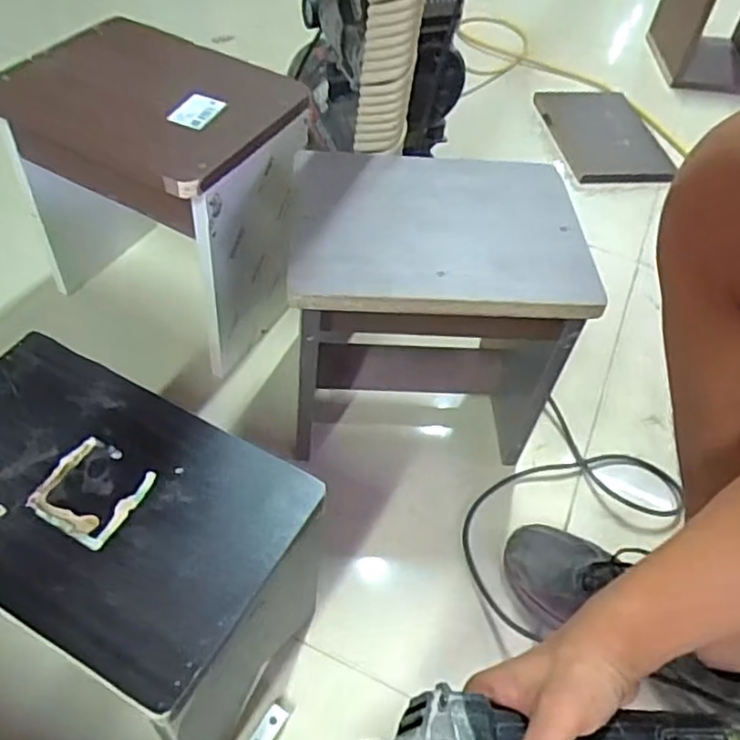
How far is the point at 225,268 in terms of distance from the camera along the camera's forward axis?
75.4 cm

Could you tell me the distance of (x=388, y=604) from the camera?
0.725m

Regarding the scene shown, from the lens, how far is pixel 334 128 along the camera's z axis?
1091mm

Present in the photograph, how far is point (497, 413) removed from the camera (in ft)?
2.823

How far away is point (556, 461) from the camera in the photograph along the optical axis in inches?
34.46

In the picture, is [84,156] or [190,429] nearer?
[190,429]

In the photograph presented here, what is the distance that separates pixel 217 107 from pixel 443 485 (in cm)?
52.1

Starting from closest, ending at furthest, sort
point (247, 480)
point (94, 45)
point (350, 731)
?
point (247, 480)
point (350, 731)
point (94, 45)

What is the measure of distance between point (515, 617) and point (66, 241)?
0.773 meters

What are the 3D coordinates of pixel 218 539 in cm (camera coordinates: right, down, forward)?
(-10.8, 12.1, 46.8)

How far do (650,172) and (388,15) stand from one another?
2.622ft

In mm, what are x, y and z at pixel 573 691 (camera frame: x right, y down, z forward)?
(111, 175, 362)

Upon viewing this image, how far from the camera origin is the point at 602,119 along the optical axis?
4.561 feet

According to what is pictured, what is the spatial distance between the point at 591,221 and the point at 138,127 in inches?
32.20

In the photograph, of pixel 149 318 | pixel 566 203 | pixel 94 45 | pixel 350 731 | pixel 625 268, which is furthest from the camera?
pixel 625 268

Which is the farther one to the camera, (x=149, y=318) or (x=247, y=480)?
(x=149, y=318)

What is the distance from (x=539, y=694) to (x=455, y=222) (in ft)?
1.486

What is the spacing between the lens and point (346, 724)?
64.7 centimetres

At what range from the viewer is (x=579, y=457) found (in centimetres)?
84.8

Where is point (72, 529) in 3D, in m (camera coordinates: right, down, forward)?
(-0.212, 0.113, 0.463)

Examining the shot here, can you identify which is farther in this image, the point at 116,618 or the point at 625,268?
the point at 625,268

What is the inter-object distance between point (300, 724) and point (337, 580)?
14.7 cm

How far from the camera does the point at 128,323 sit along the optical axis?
3.308ft
